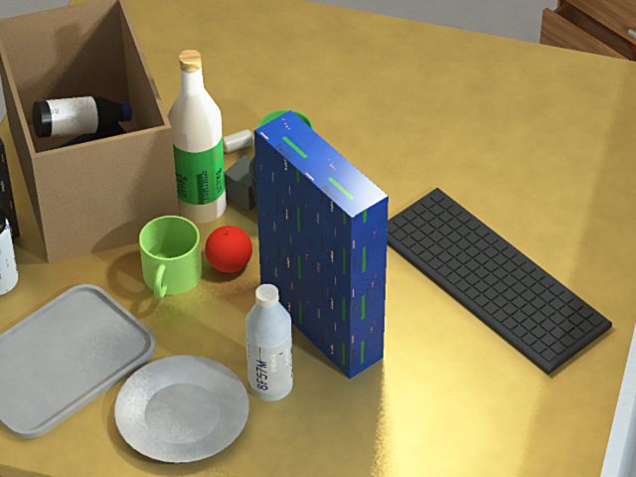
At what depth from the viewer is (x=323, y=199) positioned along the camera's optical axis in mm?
2488

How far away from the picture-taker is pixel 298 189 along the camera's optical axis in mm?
2534

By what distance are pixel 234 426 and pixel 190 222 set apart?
334mm

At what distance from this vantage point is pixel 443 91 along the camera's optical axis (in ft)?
10.12

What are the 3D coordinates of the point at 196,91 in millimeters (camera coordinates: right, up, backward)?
(-172, 207, -2728)

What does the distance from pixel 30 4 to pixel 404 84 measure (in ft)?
4.85

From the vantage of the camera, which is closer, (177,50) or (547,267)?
(547,267)

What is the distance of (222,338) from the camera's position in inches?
108.06

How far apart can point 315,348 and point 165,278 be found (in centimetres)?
24.0

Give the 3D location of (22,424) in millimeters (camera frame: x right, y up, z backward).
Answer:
(-403, -254, -2640)

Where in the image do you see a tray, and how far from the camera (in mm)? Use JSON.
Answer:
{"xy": [67, 358], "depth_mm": 2718}

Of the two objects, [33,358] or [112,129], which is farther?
[112,129]

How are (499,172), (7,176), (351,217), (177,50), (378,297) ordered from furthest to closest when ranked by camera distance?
(177,50), (499,172), (7,176), (378,297), (351,217)

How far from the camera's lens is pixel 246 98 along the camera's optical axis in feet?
10.09

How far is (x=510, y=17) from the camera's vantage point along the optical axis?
14.044 feet

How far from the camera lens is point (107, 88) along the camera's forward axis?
9.942 feet

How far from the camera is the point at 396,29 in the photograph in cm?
318.6

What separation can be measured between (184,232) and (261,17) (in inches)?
21.23
